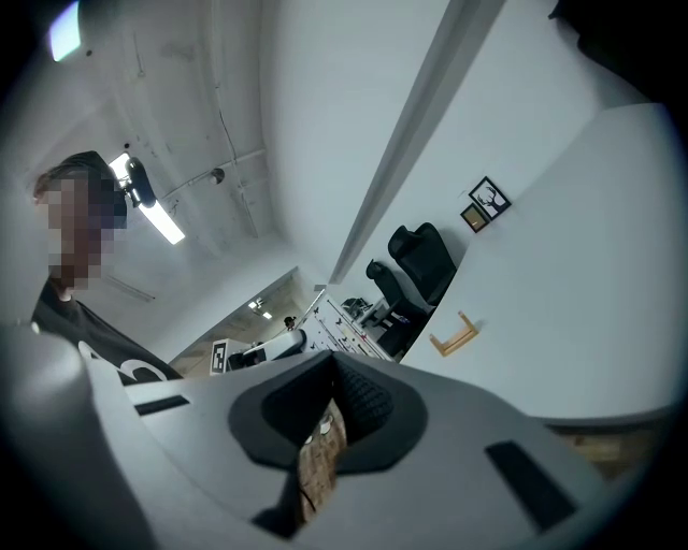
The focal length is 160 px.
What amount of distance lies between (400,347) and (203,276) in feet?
10.282

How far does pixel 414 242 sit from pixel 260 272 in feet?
8.153

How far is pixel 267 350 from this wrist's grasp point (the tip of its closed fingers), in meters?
0.149

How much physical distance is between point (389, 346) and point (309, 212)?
64.73 inches

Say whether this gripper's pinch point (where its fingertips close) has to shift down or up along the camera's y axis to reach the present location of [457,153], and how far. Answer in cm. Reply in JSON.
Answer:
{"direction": "up", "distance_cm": 68.4}

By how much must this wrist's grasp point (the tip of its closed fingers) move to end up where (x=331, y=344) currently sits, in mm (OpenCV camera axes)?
(-6, 32, 86)

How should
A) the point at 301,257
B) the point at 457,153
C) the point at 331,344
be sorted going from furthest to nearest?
the point at 301,257, the point at 457,153, the point at 331,344

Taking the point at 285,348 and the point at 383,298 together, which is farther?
the point at 383,298

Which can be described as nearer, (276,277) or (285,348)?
(285,348)

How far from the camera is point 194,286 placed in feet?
7.260

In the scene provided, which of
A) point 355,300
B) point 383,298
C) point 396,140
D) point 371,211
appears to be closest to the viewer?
point 396,140

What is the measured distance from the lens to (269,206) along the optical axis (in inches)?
98.10

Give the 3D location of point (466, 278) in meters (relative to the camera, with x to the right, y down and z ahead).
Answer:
(0.462, 0.011, 0.520)

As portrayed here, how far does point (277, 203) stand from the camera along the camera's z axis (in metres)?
2.268

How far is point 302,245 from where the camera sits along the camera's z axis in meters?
2.572

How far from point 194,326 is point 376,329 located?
276.8 centimetres

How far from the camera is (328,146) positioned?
1012mm

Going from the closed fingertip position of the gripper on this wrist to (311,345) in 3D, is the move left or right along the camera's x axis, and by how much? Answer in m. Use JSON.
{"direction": "left", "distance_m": 0.035}

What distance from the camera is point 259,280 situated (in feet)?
8.426

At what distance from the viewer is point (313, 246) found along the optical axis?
2256 millimetres

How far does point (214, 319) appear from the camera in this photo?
2128 mm

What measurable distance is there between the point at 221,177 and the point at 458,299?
213.4 centimetres

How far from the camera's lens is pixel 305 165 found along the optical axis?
1.320 m

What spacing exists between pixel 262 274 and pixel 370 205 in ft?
7.126

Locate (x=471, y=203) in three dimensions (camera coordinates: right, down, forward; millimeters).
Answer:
(713, -398, 712)

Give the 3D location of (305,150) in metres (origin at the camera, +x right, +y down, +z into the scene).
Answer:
(-0.313, -1.087, 1.193)

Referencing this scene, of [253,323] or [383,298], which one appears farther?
[253,323]
